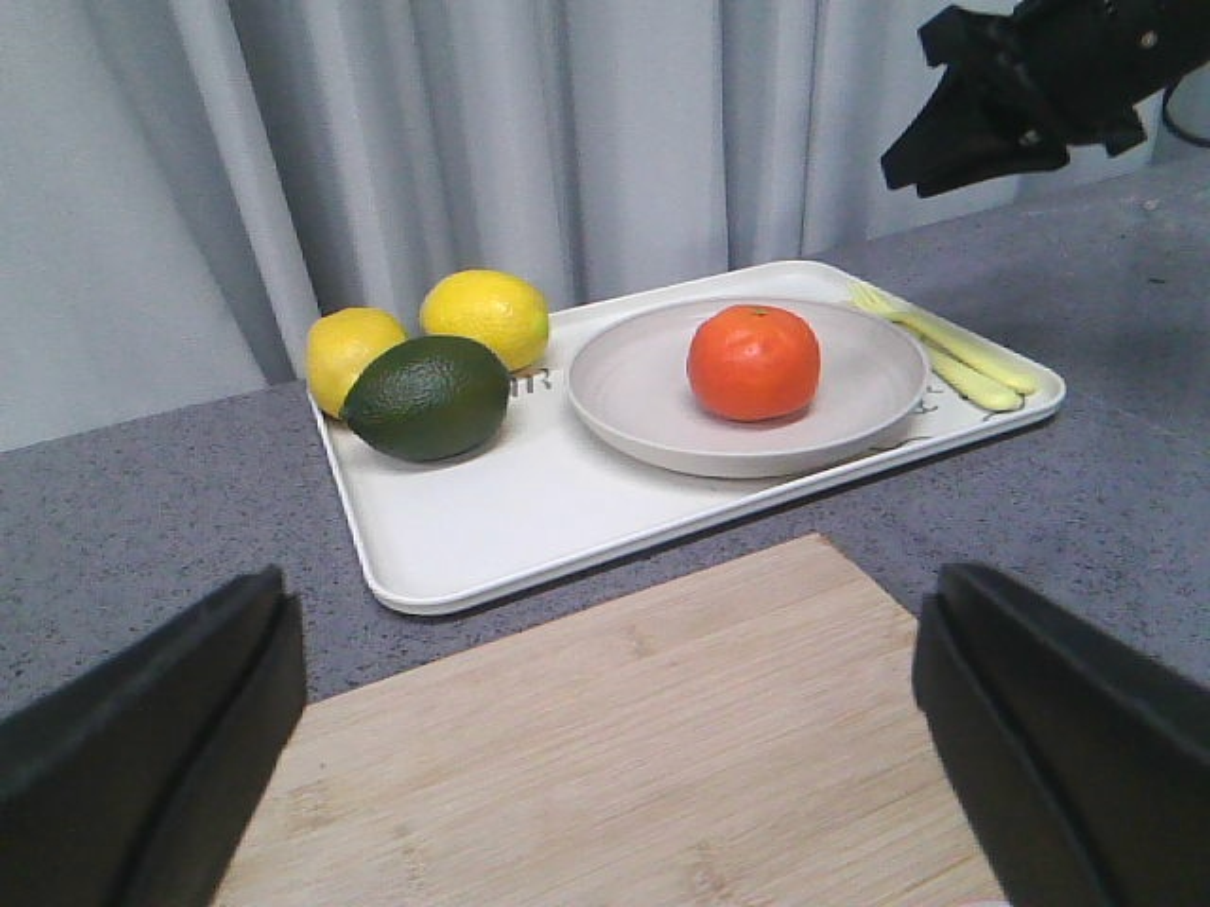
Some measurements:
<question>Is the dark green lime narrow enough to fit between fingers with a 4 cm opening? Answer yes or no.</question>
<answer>No</answer>
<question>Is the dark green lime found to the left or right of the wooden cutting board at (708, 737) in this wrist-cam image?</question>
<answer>Left</answer>
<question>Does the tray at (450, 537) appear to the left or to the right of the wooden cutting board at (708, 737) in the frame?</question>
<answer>Left</answer>
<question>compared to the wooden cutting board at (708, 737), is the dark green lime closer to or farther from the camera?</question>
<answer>Farther</answer>
